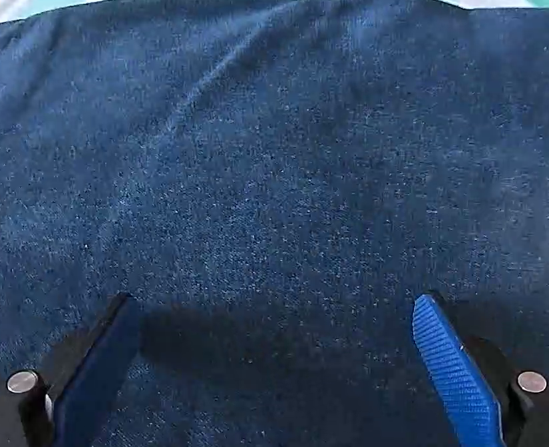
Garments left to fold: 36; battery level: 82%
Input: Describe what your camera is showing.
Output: Dark blue, denim-like fabric fills most of the view, with my two gripper fingers at the lower left and right and a little of a pale surface at the top corners.
Input: What's the length of the vector from the spot at pixel (508, 29) to the point near (278, 164), in mm? Tell me briefly.
Output: Just about 150 mm.
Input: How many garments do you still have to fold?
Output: 36 garments
Input: does the camera sit more than 60 mm from the spot at pixel (322, 257)
Output: yes
Input: What's the distance between the spot at pixel (205, 330) and the spot at pixel (322, 257), in mm? Tell me briefly.
Output: Approximately 42 mm.
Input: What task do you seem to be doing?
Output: Handling a piece of fabric
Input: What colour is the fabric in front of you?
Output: Dark blue
